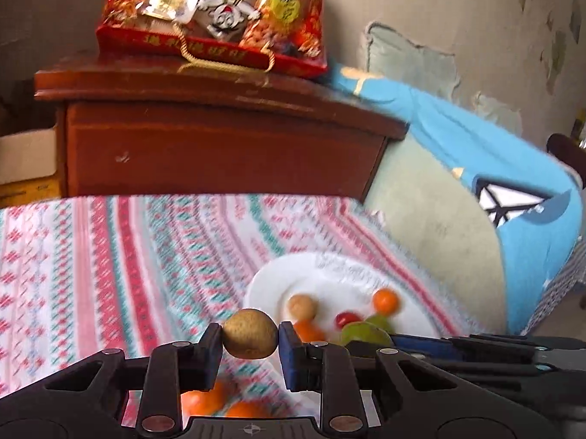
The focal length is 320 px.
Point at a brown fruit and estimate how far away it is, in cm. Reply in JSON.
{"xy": [250, 333], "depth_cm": 14.5}
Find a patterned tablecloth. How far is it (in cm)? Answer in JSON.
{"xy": [50, 283], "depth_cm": 24.7}
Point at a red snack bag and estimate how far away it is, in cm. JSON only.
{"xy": [218, 8], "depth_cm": 39.6}
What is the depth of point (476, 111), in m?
0.813
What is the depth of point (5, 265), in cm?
24.3
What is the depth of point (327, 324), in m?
0.289
